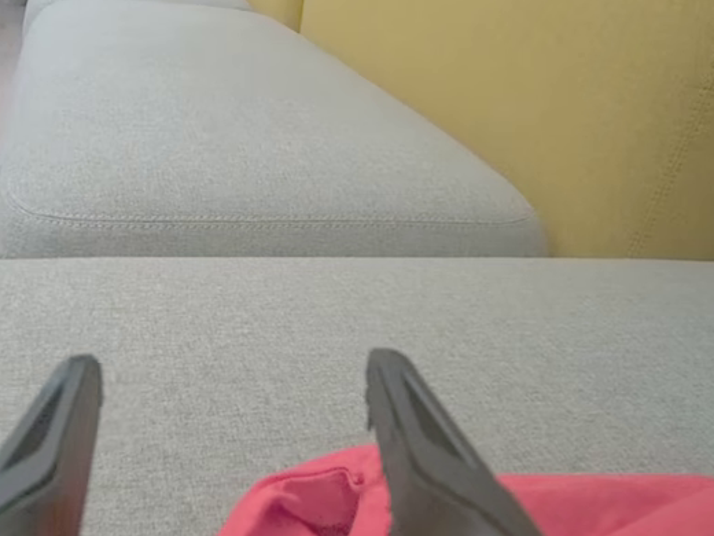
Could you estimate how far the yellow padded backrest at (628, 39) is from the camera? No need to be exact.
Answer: 71 cm from the camera.
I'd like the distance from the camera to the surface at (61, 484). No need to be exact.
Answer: Roughly 7 cm from the viewpoint.
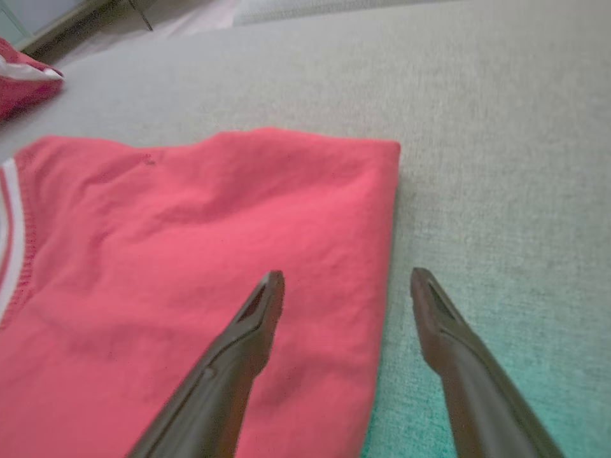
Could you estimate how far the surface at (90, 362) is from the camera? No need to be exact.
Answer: 13 cm from the camera.
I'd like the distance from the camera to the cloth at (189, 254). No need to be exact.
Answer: Roughly 13 cm from the viewpoint.
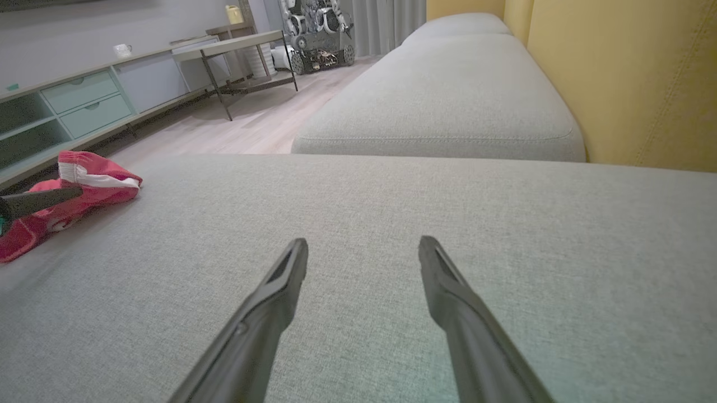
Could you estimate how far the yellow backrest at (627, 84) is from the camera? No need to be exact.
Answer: 37 cm from the camera.
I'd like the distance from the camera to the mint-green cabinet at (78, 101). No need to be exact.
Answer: Roughly 158 cm from the viewpoint.
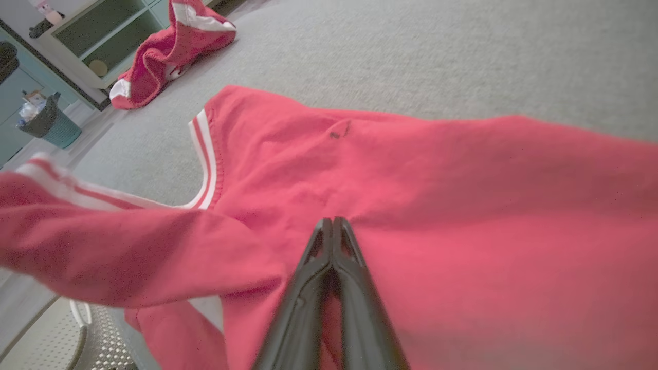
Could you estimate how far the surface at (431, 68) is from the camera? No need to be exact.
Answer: 16 cm from the camera.
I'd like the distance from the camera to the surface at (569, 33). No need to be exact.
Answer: Roughly 13 cm from the viewpoint.
